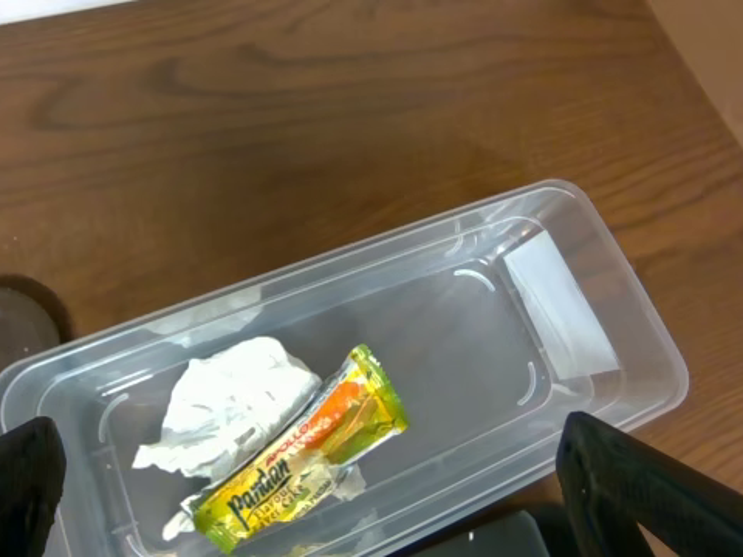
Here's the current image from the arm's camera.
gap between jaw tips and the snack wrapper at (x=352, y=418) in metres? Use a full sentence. From the fingertips, the distance to the snack wrapper comes to 0.194 m.
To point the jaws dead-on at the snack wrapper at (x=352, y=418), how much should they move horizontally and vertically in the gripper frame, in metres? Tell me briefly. You'd move 0.028 m right and 0.118 m down.
